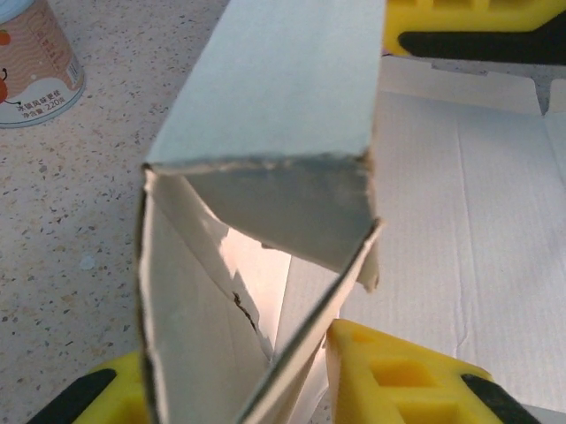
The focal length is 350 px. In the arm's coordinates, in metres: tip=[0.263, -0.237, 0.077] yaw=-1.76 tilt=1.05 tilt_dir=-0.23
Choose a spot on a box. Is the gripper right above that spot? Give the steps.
Box: at (266, 106)
Spot straight below the gripper: (287, 337)
Offset right in the image ≈ -0.007 m
Offset up in the image ≈ 0.011 m
Image right, in the arm's axes = (cos(yaw), sin(yaw)) = (cos(-1.76), sin(-1.76)) = (-0.188, -0.982)
Image up, in the arm's axes = (-sin(yaw), cos(yaw)) = (0.982, -0.188)
Move = offset right * image right + offset up * image up = -0.007 * (-0.188, -0.982) + 0.011 * (0.982, -0.188) = (0.012, 0.005) m
New position = tip + move = (0.263, -0.237) + (0.012, 0.005) = (0.275, -0.232) m
Length of the move = sqrt(0.012^2 + 0.005^2) = 0.013 m
Lined up (within 0.02 m)? 0.013 < 0.02, so yes
